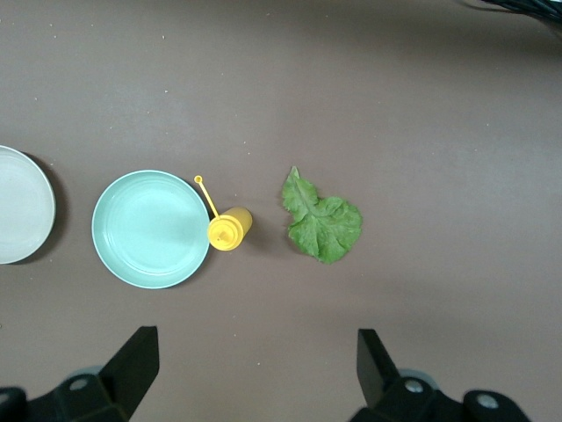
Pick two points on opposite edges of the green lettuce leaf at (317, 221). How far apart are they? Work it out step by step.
Physical size: about 14.3 cm
Edge pixels: (282, 199), (352, 244)
Apparent size = sqrt((352 - 282)^2 + (244 - 199)^2) = 83 px
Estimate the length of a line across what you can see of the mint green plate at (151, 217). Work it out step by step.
Physical size: about 19.6 cm
Edge pixels: (150, 170), (150, 287)
Apparent size = 287 - 170 = 117 px
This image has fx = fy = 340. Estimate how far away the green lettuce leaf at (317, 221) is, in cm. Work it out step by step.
Distance from the camera = focal length * physical size / apparent size = 340 * 14.3 / 83 = 58.6 cm
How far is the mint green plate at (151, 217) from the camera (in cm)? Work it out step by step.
Distance from the camera = focal length * physical size / apparent size = 340 * 19.6 / 117 = 57.0 cm
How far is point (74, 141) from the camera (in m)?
0.575
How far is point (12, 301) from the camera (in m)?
0.597
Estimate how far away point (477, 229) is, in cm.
58.9
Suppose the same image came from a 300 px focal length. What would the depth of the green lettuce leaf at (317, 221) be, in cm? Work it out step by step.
Distance from the camera = focal length * physical size / apparent size = 300 * 14.3 / 83 = 51.7 cm
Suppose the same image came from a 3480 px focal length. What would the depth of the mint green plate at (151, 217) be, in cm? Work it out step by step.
Distance from the camera = focal length * physical size / apparent size = 3480 * 19.6 / 117 = 583.0 cm
